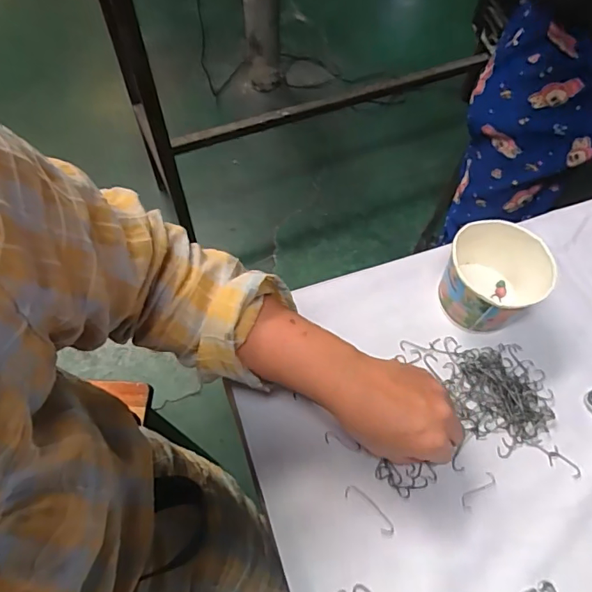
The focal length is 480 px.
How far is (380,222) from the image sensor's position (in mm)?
1417

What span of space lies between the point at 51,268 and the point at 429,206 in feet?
4.24

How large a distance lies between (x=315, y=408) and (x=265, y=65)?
63.69 inches

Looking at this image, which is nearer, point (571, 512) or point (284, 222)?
point (571, 512)

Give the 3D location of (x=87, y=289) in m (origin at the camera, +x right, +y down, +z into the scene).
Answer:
(-0.113, -0.004, 0.259)

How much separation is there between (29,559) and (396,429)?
235 mm

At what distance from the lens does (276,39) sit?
1715 mm

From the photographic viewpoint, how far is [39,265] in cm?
21.8

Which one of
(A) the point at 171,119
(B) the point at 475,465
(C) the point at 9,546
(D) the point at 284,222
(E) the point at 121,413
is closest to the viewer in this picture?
(C) the point at 9,546

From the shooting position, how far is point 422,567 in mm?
378

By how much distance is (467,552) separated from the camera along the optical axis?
386 millimetres

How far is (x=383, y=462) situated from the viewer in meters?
0.42

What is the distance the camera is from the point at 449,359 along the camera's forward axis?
46.6cm

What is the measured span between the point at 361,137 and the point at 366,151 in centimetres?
6.0

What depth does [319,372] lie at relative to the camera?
1.162 feet

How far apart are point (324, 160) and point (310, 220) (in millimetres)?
257

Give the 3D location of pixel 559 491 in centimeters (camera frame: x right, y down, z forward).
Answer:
(22.6, 16.8, 41.1)

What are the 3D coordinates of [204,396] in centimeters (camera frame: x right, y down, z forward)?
(-23.5, 26.0, 123.6)

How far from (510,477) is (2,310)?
40.7cm

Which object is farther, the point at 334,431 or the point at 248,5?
the point at 248,5

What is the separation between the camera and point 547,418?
1.432ft

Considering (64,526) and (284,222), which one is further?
(284,222)

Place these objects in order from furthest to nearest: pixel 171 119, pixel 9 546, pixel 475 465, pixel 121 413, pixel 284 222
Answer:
pixel 171 119
pixel 284 222
pixel 475 465
pixel 121 413
pixel 9 546
